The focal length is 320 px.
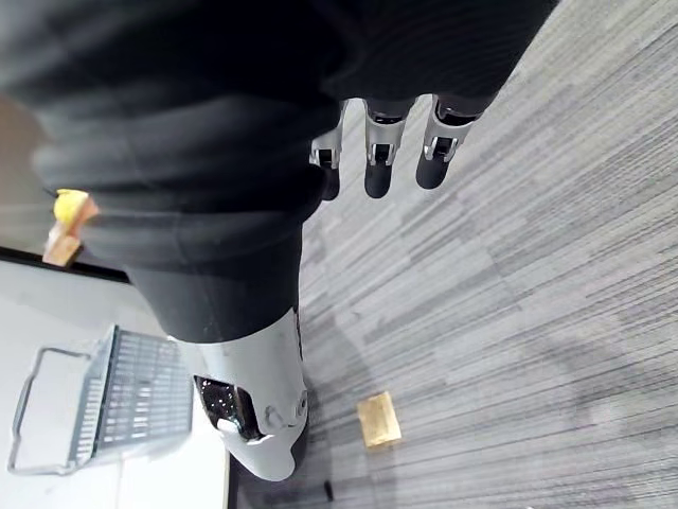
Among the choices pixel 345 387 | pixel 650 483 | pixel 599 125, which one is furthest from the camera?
pixel 345 387

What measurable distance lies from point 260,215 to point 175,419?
32.94 inches

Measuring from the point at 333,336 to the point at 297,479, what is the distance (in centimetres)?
43.3

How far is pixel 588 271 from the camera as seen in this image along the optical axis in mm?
539

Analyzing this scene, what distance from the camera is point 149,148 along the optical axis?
51mm

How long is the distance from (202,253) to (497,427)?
68.3cm

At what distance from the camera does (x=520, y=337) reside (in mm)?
590

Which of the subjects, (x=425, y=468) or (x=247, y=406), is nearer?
(x=247, y=406)

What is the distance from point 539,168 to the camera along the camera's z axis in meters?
0.64

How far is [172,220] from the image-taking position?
2.38 inches

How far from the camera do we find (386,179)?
8.09 inches

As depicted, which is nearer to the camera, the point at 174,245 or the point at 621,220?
the point at 174,245

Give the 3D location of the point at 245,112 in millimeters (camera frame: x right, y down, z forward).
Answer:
(-13, -23, 49)

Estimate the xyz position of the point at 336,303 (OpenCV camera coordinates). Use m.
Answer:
(0.019, 0.123, 1.022)

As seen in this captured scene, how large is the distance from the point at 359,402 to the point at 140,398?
521 mm

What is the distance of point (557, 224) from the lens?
0.59m

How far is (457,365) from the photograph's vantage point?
669 millimetres

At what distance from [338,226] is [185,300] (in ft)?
3.48

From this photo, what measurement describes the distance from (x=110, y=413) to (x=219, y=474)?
0.875 ft

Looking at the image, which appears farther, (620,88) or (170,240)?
(620,88)

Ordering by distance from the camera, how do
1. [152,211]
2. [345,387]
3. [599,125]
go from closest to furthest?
[152,211] < [599,125] < [345,387]

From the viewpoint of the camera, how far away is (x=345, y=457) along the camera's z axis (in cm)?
83.0

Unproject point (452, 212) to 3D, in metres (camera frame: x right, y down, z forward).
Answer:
(0.295, -0.128, 0.773)
